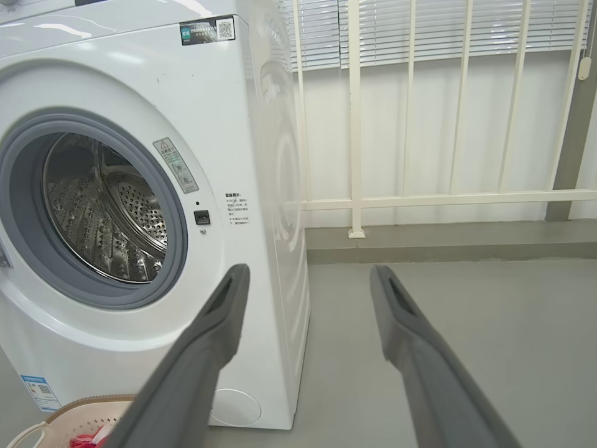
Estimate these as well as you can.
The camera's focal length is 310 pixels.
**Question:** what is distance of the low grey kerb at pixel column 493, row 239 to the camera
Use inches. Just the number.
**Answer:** 47.9

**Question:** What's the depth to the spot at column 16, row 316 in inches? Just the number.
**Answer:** 21.4

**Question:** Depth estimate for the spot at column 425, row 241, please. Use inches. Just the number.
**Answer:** 48.2

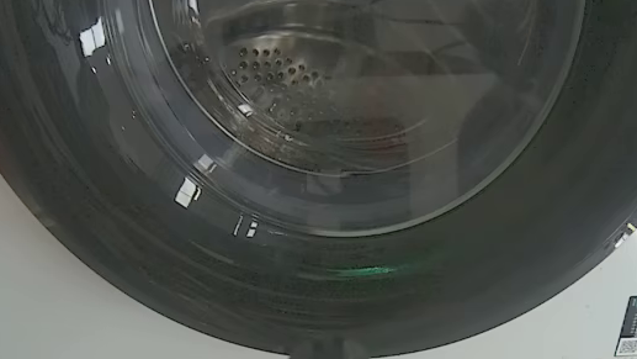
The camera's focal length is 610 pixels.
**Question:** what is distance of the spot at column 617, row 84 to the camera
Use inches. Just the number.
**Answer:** 14.4

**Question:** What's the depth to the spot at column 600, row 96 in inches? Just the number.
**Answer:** 14.6

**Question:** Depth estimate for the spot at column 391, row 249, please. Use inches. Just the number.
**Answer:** 16.9

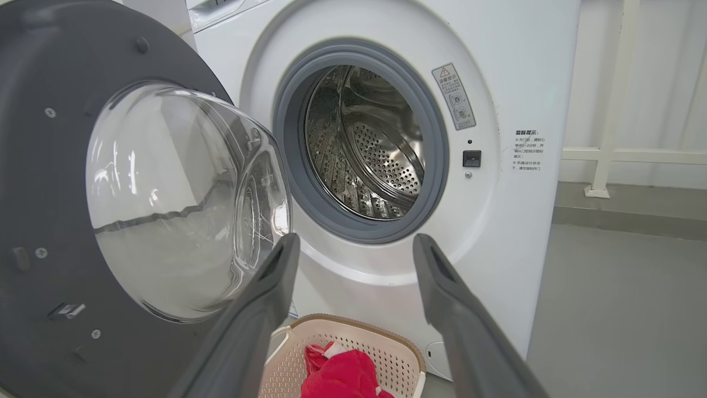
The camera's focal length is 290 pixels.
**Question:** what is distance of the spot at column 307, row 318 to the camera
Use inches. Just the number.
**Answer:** 23.0

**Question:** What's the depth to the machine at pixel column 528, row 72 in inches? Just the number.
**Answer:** 11.2

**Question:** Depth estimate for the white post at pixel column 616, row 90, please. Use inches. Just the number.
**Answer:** 32.2

